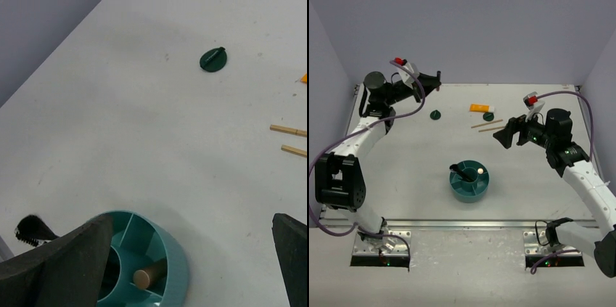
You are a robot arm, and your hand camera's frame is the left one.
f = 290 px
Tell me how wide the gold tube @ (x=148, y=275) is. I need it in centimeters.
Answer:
About 1.9 centimeters.
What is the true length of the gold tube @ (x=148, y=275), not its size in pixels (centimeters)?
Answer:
About 4.1 centimeters.
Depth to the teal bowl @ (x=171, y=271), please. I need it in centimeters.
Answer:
About 31.4 centimeters.
